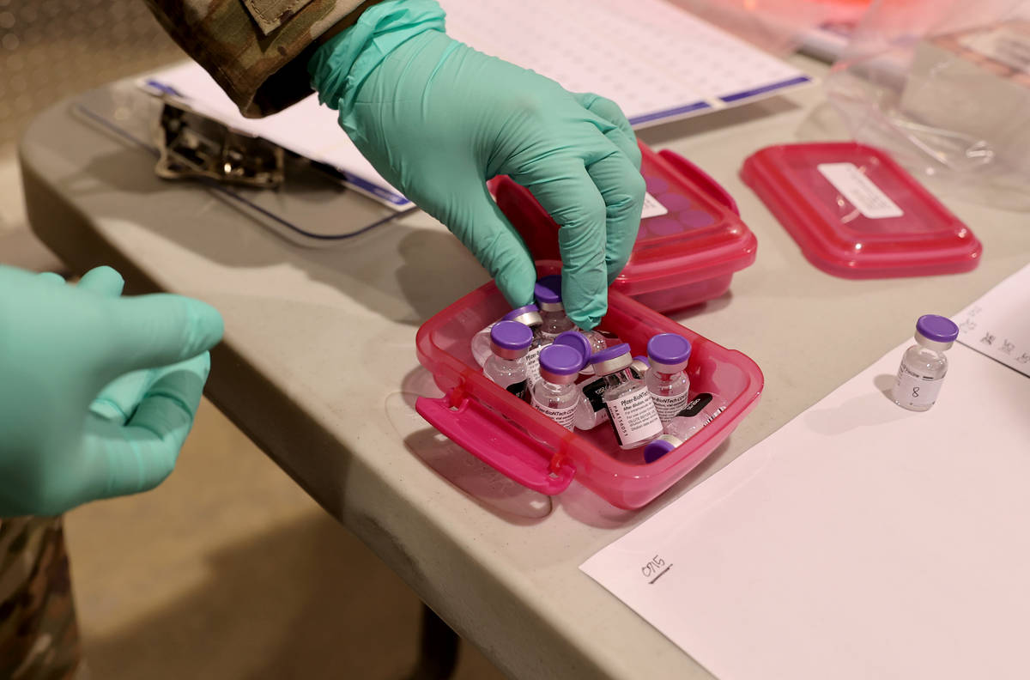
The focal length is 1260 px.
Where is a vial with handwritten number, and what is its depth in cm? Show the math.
Position in the image: (925, 364)
Edge pixels: (908, 409), (942, 316)
Span in the image = sqrt((942 - 908)**2 + (409 - 316)**2) = 99 px
Physical span ~ 3.9 cm
Distance = focal length * physical span / span in the image = 1260 * 3.9 / 99 = 49.6 cm
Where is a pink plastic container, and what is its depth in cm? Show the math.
Position in the image: (549, 441)
Edge pixels: (419, 397), (737, 422)
Span in the image = sqrt((737 - 419)**2 + (422 - 397)**2) = 319 px
Physical span ~ 11.7 cm
Distance = focal length * physical span / span in the image = 1260 * 11.7 / 319 = 46.2 cm
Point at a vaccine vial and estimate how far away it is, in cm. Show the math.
Position in the image: (625, 397)
Edge pixels: (607, 349), (643, 444)
Span in the image = sqrt((643 - 607)**2 + (444 - 349)**2) = 102 px
Physical span ~ 3.7 cm
Distance = focal length * physical span / span in the image = 1260 * 3.7 / 102 = 45.7 cm
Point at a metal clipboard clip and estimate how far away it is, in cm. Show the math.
Position in the image: (215, 151)
Edge pixels: (155, 134), (284, 172)
Span in the image = sqrt((284 - 155)**2 + (172 - 134)**2) = 134 px
Physical span ~ 6.5 cm
Distance = focal length * physical span / span in the image = 1260 * 6.5 / 134 = 61.1 cm
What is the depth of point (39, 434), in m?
0.379
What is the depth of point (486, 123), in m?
0.503
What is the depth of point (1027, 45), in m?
0.646
